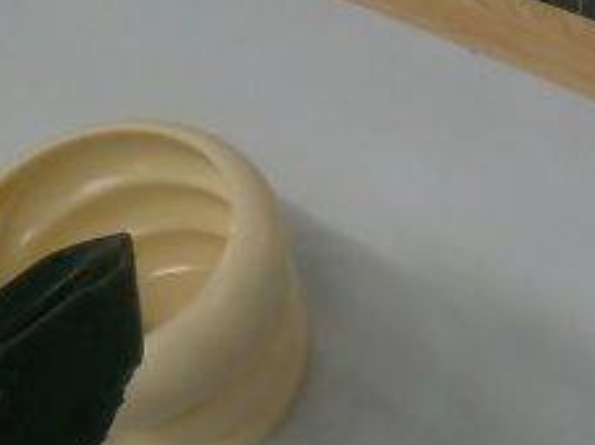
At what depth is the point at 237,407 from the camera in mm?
183

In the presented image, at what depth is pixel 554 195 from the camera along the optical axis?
273mm

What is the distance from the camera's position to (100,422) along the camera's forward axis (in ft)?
0.257

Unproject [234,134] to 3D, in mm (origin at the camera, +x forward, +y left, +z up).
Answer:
(318, 33, 48)

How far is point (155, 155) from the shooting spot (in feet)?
0.656

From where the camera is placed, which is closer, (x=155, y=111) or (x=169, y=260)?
(x=169, y=260)

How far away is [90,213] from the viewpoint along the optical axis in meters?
0.214

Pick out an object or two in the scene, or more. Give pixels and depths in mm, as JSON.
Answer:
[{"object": "cup", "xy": [237, 265], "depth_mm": 157}]

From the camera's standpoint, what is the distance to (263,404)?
20.1 centimetres

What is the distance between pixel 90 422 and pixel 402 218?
0.708ft

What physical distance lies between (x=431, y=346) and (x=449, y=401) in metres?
0.024

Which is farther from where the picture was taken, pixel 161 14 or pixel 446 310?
pixel 161 14

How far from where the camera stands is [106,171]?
0.205 metres

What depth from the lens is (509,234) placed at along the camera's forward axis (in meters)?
0.264

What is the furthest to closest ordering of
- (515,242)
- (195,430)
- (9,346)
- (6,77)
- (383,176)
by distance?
(6,77) → (383,176) → (515,242) → (195,430) → (9,346)

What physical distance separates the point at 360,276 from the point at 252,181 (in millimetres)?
101

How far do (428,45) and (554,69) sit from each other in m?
0.085

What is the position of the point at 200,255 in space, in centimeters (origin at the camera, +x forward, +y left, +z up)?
(24.9, 4.0, -1.4)
